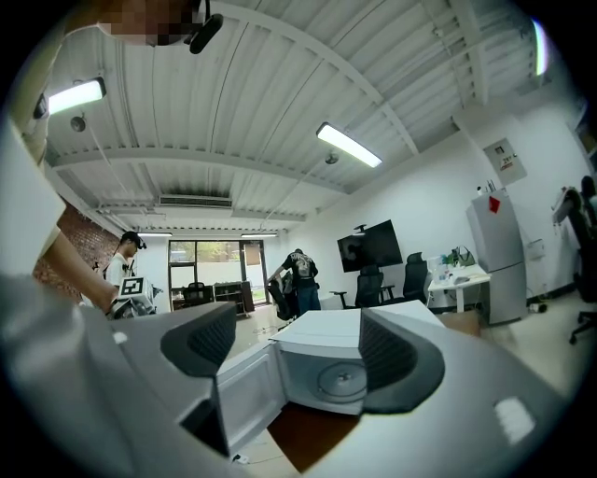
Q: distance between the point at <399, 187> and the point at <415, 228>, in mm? About 899mm apart.
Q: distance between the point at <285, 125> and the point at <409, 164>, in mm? About 2544mm apart.
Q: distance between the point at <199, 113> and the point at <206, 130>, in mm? About 282mm apart.
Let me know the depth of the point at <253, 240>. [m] Roughly 4.851m from the viewpoint.
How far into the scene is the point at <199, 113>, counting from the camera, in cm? 127.2cm from the camera.
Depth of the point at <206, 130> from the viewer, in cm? 153.9cm, roughly.
